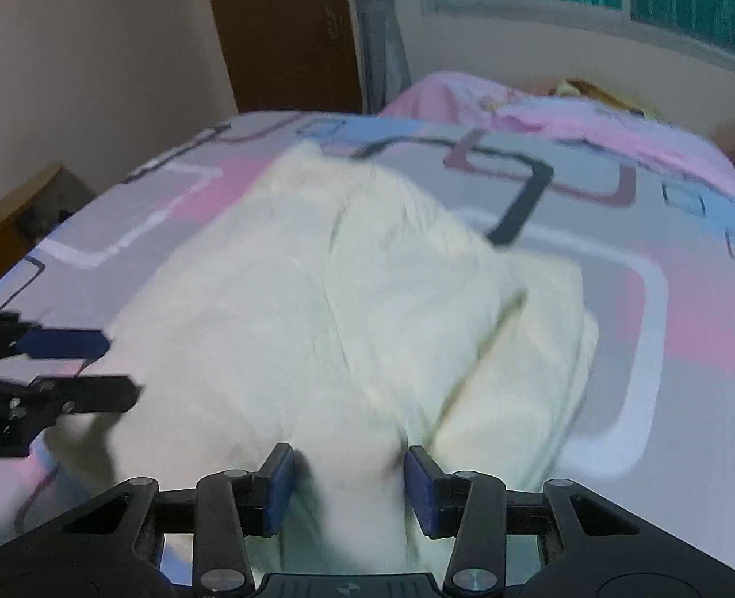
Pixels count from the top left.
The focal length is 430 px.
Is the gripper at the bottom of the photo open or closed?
It is open, with a gap between its two fingers.

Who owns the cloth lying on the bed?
The photo can't tell.

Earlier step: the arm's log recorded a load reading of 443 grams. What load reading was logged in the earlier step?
443 grams

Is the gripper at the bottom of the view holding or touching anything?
It appears to be at the pale cloth, but I can't tell for sure whether it is touching it.

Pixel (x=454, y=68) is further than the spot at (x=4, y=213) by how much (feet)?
1.7

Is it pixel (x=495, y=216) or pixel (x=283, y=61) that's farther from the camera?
pixel (x=283, y=61)

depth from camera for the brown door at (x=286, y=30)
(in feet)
6.2

